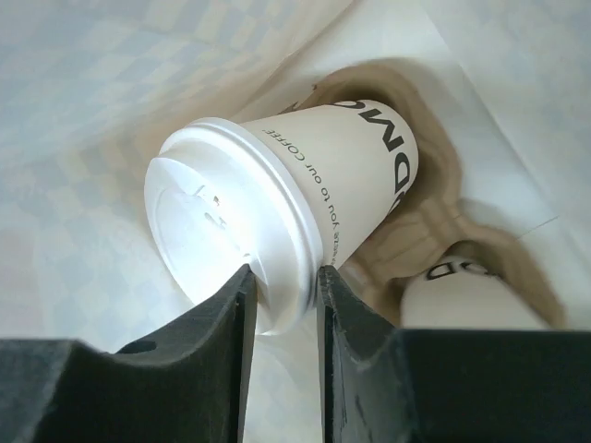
Question: Straight-line distance, point [429, 239] to point [258, 191] (millimeters)? No need to be exact. Don't use digits.
Answer: one hundred fifty-five millimetres

Question: What's the range from the camera to point [258, 191] (millimeters)? No need to be exact. Don't use digits.
Answer: one hundred forty-six millimetres

Question: What's the distance from my viewpoint to point [501, 377] (millimeters)? No need to be exact. Don't use digits.
Answer: thirty-one millimetres

Question: Need depth of point [378, 204] from the camera. I need it in millimeters. No need to be exact. Don't use digits.
Answer: one hundred ninety-one millimetres

Question: What is the Euclidean distance between point [501, 377] and point [368, 123] (millimeters)? No need to be exact. Don't use digits.
Answer: one hundred eighty-five millimetres

